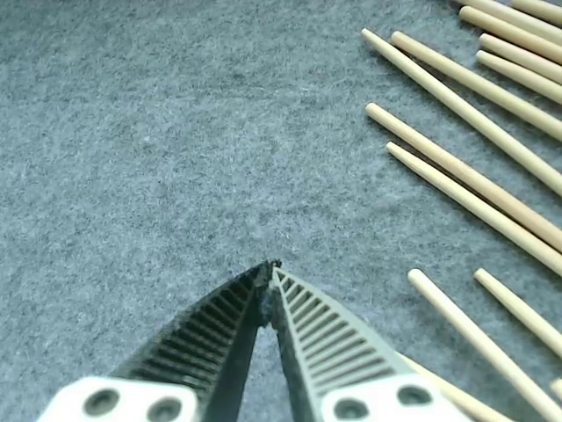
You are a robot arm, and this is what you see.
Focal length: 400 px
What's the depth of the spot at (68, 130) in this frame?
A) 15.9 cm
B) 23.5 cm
B
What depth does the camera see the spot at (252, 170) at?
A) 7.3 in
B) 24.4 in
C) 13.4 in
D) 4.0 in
A
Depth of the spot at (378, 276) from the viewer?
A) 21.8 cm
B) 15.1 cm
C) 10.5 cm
B
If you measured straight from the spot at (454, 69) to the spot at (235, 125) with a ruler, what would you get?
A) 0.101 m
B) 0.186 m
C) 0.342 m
A
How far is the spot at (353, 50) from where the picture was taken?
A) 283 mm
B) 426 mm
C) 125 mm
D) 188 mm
D
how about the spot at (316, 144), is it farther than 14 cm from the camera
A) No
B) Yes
B
